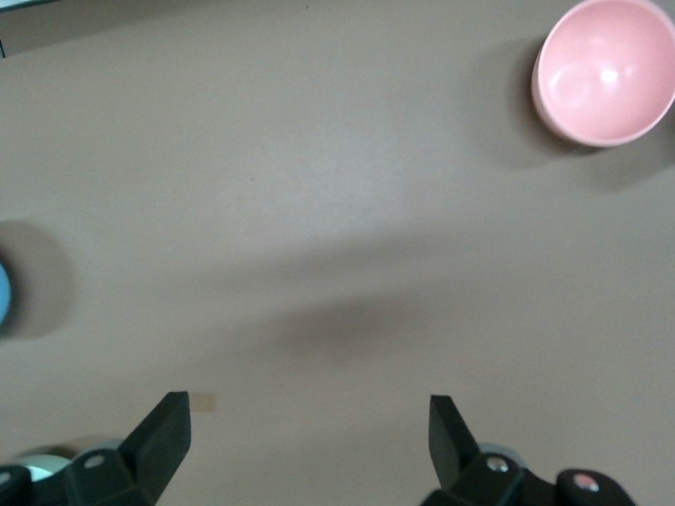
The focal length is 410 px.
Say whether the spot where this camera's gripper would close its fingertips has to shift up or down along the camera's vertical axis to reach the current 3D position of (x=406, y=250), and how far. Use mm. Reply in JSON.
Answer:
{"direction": "up", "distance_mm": 65}

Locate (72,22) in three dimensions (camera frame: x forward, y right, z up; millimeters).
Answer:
(428, -284, 246)

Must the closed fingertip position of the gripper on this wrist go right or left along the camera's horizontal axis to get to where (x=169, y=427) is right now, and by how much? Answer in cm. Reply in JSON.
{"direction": "left", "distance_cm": 4.5}

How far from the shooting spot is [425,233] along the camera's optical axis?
1.480 ft

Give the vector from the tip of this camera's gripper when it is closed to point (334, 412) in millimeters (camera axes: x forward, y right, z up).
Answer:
(308, 5, -123)

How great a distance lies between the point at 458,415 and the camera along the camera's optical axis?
13.1 cm

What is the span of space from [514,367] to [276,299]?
0.282 metres

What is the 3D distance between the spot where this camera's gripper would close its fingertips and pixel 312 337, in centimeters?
30.1

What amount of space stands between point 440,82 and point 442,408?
389mm

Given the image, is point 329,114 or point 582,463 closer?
point 329,114

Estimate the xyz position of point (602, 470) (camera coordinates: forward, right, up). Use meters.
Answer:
(0.480, 0.312, -0.257)

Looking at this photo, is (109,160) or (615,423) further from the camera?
(615,423)

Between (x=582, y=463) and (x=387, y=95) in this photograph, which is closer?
(x=387, y=95)

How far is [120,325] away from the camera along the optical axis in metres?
0.460

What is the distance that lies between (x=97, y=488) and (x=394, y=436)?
1.405ft

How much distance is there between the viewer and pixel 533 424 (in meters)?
0.473

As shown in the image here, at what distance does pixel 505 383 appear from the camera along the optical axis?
468 millimetres

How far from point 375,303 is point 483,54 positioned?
29.2 centimetres

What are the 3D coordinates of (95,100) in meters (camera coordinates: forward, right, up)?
(0.436, -0.264, 0.166)

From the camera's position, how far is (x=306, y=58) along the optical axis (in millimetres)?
433

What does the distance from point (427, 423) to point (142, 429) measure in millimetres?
412

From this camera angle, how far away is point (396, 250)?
1.486 feet

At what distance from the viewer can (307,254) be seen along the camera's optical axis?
45.3 cm

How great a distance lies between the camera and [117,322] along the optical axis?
46.0 centimetres

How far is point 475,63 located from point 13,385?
0.632 meters
